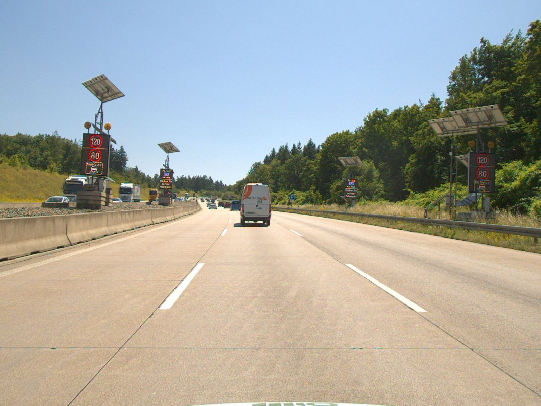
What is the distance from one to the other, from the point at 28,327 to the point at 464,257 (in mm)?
12410

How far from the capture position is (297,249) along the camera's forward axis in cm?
1808

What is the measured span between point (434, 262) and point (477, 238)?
9.21 metres

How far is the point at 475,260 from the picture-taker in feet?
49.5

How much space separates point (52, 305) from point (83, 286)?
5.67 feet

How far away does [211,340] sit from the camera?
6.14m

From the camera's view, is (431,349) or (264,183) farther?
(264,183)

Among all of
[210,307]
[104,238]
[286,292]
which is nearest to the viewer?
[210,307]

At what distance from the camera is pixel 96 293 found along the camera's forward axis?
30.5 feet

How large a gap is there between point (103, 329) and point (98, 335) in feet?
0.95

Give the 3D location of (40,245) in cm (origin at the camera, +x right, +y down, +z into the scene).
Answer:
(-688, 120, 1628)

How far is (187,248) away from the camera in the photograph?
18363 millimetres

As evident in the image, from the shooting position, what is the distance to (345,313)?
305 inches

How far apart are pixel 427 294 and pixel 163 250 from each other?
404 inches

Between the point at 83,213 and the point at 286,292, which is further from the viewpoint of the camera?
the point at 83,213

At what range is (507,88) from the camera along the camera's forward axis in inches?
2326

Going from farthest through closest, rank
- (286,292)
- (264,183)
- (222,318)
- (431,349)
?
(264,183) → (286,292) → (222,318) → (431,349)

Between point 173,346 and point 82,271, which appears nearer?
point 173,346

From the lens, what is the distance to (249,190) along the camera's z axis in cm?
3453

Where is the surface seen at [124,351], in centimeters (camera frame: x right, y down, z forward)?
(-151, 146, 563)

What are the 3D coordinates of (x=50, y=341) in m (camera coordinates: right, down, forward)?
(-2.44, 1.46, 6.03)

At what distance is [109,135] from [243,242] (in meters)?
11.5

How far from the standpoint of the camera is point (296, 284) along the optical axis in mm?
10398
